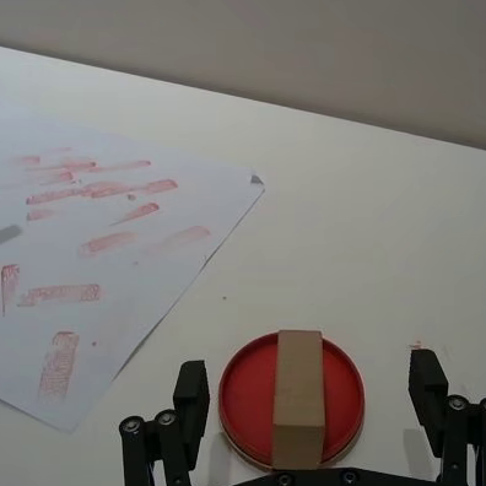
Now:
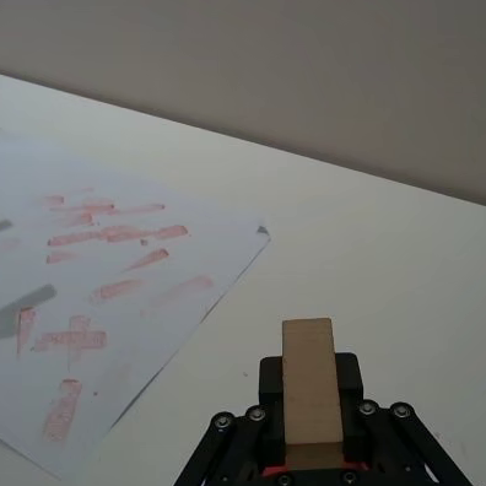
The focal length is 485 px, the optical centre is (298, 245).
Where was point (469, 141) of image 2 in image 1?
[435, 76]
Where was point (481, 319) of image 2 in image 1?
[455, 239]
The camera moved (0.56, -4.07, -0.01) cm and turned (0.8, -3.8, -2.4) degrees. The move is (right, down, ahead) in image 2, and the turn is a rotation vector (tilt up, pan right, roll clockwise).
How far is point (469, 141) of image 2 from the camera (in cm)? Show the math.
Same point in image 1: (435, 76)
Lens distortion: small
Corrected for the turn = (435, 76) rotated by (-0.8, 3.8, 2.4) degrees = (477, 87)
Parallax in y = 87 - 141 = -54 px
Pixels from centre = 87 - 245 = -158 px
Depth = (focal length * move down - pixels from centre * move ahead) / parallax = (485 * (-4.07) - (-158) * (-0.01)) / (-54) = (-1973.95 - 1.58) / (-54) = -1975.53 / (-54) = 36.6 cm
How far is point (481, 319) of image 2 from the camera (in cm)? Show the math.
Same point in image 1: (455, 239)
Lens distortion: small
Corrected for the turn = (455, 239) rotated by (-0.8, 3.8, 2.4) degrees = (491, 253)
Parallax in y = 253 - 319 = -66 px
Pixels from centre = 253 - 245 = 8 px
Depth = (focal length * move down - pixels from centre * move ahead) / parallax = (485 * (-4.07) - 8 * (-0.01)) / (-66) = (-1973.95 - (-0.08)) / (-66) = -1973.87 / (-66) = 29.9 cm
